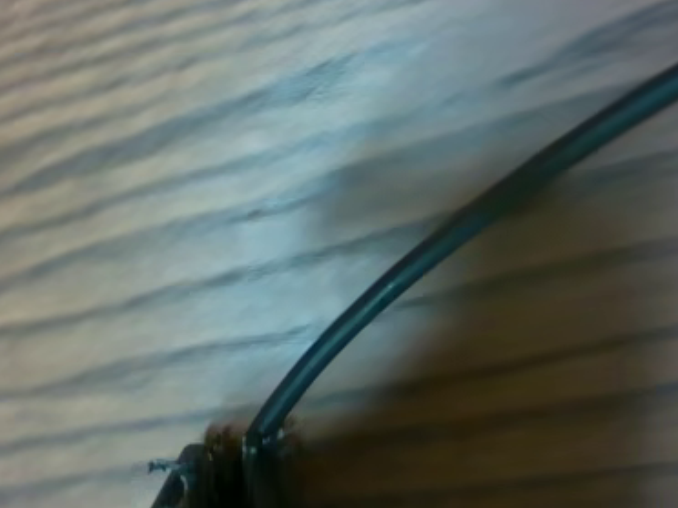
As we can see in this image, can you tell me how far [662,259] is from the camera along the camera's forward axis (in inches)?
3.48

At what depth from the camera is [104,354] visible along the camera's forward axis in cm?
9.9

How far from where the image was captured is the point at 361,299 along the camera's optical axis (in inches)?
3.67

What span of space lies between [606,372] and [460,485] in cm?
2.7

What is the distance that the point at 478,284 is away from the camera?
0.09 m

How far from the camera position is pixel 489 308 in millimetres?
91

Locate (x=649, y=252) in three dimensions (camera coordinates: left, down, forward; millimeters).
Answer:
(-42, 0, 89)

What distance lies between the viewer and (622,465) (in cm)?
9.0

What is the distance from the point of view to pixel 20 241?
0.10 meters

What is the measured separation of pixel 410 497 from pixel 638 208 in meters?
0.05

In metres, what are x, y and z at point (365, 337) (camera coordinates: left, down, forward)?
(-0.004, 0.013, 0.093)

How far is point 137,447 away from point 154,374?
1.4 centimetres

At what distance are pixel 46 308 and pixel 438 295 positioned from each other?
67 mm

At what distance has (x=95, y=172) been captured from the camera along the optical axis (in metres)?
0.10
